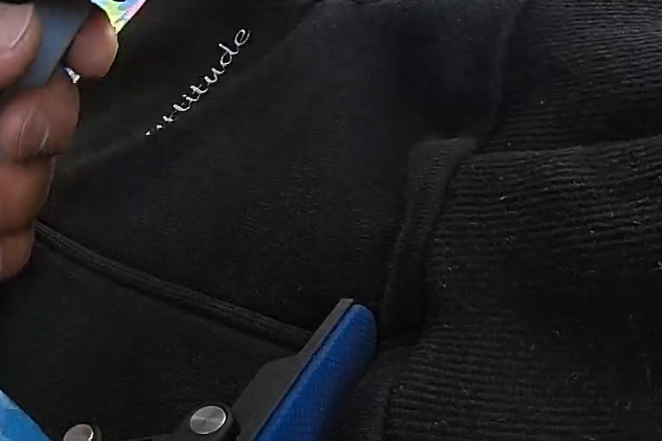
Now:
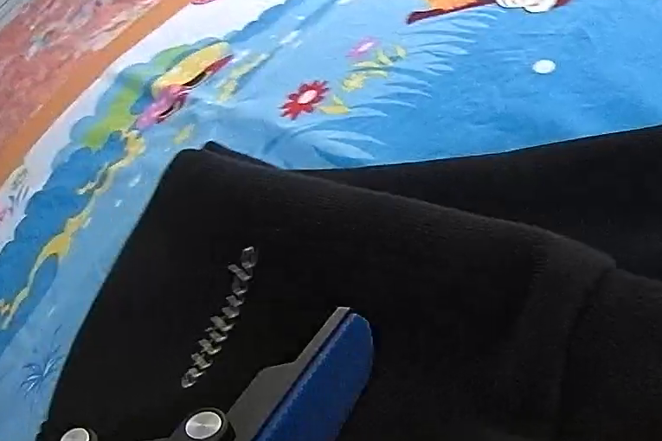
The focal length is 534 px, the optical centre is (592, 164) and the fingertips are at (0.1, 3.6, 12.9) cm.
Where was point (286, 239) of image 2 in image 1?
[272, 23]
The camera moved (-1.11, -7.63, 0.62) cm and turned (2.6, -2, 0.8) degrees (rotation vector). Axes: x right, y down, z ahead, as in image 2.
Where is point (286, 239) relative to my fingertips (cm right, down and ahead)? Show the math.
In image 1: (272, 23)
Lens distortion: too large to triangulate
Estimated depth ~ 17.3 cm
Right of the camera ~ -11.3 cm
Down from the camera ~ 2.8 cm
Offset = (right, down, depth) - fingertips = (-11.3, 2.8, 17.3) - (0.1, 3.6, 12.9) = (-11.4, -0.8, 4.4) cm
Between the fingers? no
